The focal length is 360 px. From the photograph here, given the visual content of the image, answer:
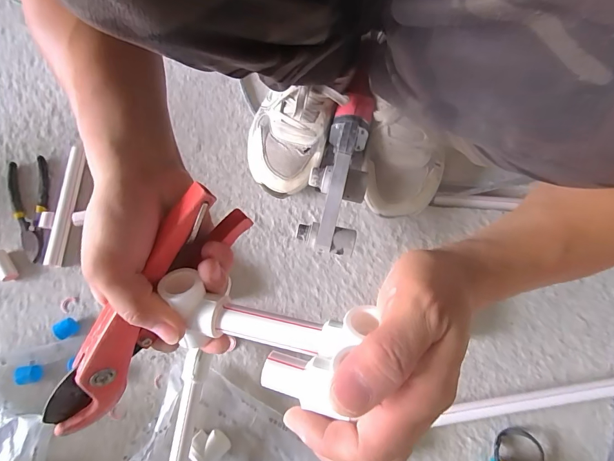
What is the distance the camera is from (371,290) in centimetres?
50.7

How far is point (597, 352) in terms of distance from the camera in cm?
48.8

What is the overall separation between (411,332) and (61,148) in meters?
0.603

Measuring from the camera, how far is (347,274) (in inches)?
20.17

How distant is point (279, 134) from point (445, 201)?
0.855 feet

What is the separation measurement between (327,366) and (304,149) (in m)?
0.353

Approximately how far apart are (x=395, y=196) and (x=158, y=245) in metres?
0.334

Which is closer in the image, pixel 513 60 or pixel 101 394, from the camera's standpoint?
pixel 513 60

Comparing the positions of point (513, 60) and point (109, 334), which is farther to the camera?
point (109, 334)

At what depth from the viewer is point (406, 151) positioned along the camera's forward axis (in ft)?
1.588

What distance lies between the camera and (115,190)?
0.751 feet

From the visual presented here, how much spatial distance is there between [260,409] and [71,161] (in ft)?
1.447

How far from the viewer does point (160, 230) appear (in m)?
0.242

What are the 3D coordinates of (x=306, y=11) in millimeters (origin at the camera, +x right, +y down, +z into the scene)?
(-1, -142, 237)

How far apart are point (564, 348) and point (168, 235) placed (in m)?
0.523

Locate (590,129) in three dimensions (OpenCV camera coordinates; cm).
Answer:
(9.8, -3.5, 12.7)

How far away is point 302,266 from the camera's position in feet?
1.695

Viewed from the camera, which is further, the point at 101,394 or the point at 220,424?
the point at 220,424

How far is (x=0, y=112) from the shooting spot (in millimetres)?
578

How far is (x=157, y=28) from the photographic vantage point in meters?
0.186

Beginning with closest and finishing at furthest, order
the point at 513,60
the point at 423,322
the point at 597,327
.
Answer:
the point at 513,60
the point at 423,322
the point at 597,327

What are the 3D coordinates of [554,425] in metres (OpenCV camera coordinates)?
(0.315, 0.248, 0.465)

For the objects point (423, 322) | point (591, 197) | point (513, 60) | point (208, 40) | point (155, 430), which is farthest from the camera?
point (155, 430)
